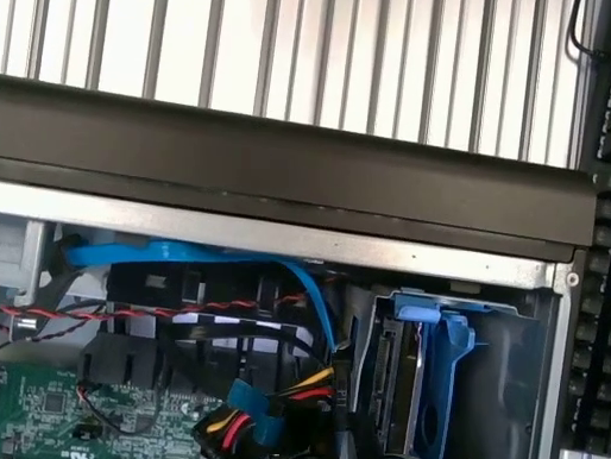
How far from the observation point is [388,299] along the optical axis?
0.190 meters

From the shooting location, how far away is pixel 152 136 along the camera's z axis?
161 millimetres

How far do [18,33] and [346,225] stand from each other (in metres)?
0.304

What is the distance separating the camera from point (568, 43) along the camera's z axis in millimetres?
371

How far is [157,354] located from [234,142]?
127 mm

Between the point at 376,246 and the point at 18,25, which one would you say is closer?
the point at 376,246

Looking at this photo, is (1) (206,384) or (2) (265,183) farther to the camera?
(1) (206,384)

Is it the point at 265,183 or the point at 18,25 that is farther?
the point at 18,25

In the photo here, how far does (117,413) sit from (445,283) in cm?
23.7

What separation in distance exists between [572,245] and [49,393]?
0.313 metres

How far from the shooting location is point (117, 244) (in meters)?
0.171

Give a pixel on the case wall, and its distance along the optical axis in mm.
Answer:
[285,161], 165 mm

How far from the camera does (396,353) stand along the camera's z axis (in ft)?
0.606

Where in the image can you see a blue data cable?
[202,252]

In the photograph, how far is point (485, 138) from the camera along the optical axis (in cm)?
36.3

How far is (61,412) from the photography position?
300mm

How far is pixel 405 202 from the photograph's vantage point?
0.552ft

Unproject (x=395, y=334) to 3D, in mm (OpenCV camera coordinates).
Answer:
(36, 42, 185)

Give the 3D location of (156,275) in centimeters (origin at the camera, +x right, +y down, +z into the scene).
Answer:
(-7.3, 2.2, 22.8)

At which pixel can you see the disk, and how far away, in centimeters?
(394, 377), 18.5 centimeters
